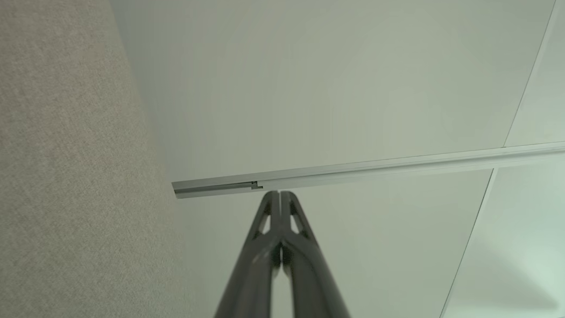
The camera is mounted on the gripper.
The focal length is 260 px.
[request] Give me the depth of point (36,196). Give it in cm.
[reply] About 16.4 centimeters.
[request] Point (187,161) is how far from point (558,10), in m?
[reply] That's roughly 1.074 meters.
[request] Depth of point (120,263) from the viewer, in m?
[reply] 0.237 meters from the camera.
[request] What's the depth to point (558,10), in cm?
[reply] Close to 67.5 centimeters.
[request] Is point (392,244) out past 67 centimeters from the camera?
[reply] Yes
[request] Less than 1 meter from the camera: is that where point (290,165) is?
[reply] Yes
